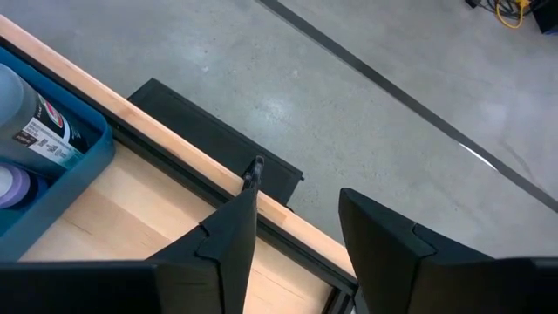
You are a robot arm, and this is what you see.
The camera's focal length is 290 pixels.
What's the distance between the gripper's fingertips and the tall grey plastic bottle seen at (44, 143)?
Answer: About 20.1 centimetres
